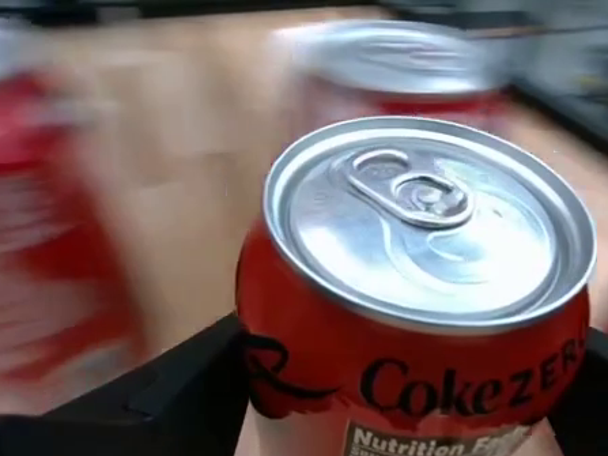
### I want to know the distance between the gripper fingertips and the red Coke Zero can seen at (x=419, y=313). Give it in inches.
approx 2.0 inches

